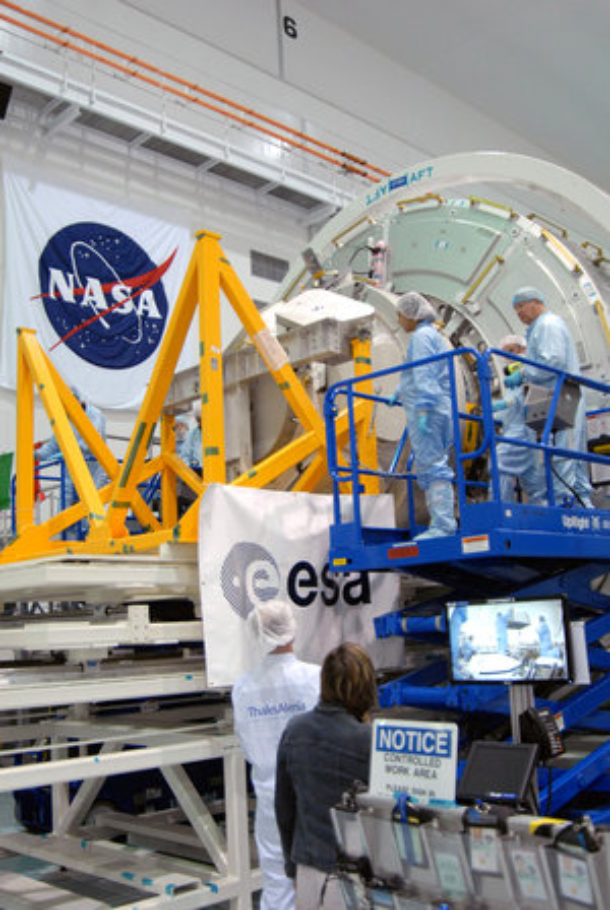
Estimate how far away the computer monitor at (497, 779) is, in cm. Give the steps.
Opposite edges: (457, 784), (536, 784)
Actual size ≈ 27.8 cm
Size in pixels = 536 - 457 = 79 px
Focal length ≈ 950 px
Distance = focal length · actual size / size in pixels = 950 · 27.8 / 79 = 334.3 cm
